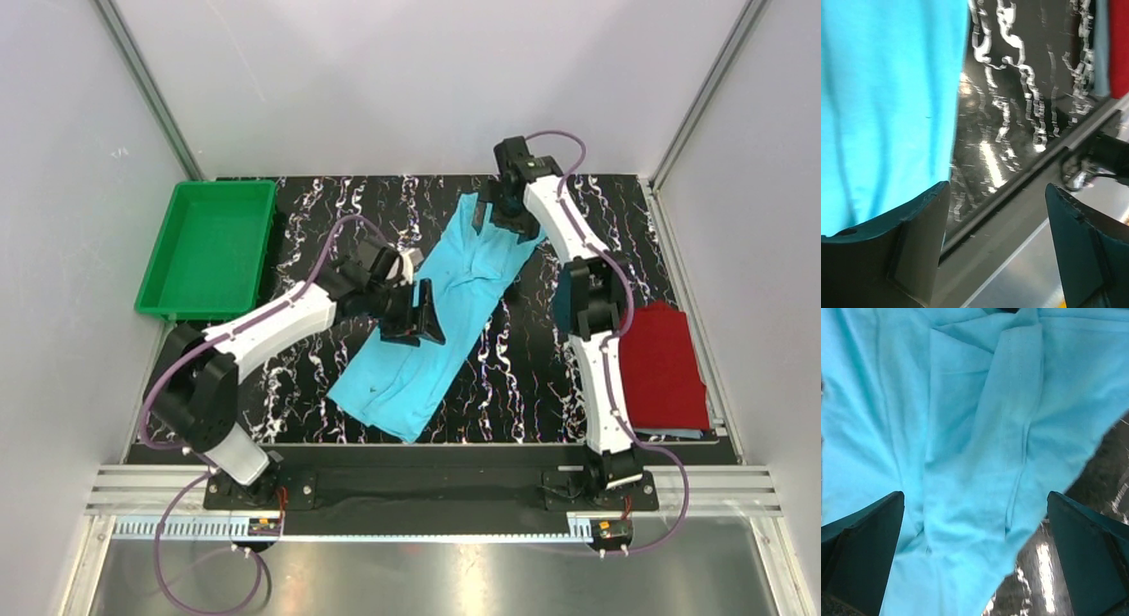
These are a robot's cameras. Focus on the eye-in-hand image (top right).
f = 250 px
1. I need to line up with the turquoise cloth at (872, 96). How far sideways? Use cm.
10.0 cm left
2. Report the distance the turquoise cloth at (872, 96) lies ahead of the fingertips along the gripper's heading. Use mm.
79 mm
